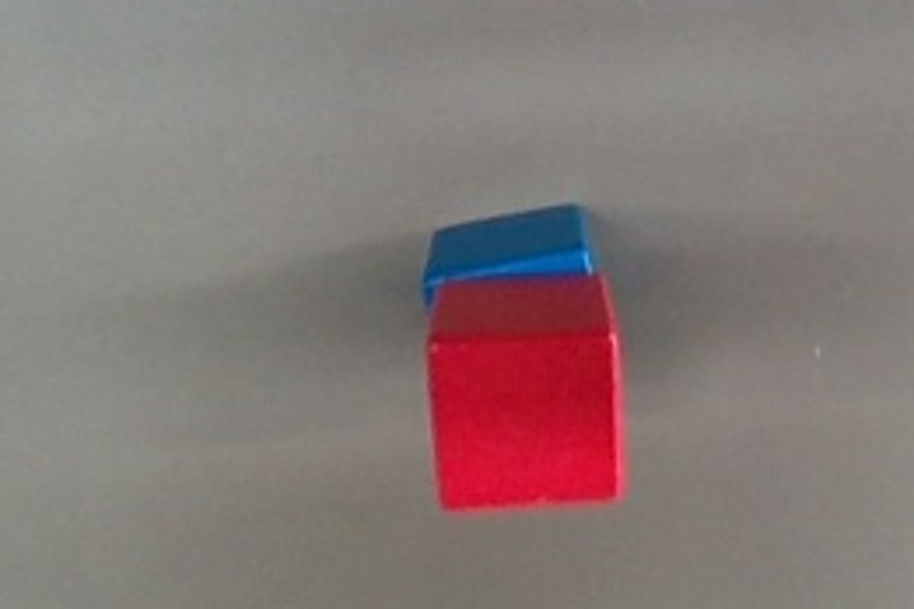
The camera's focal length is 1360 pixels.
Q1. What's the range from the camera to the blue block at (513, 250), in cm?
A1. About 40.4 centimetres

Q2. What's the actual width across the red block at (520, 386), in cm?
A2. About 4.8 centimetres

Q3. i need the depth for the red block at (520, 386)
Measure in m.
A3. About 0.351 metres

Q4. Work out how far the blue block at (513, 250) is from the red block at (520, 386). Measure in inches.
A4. About 2.5 inches

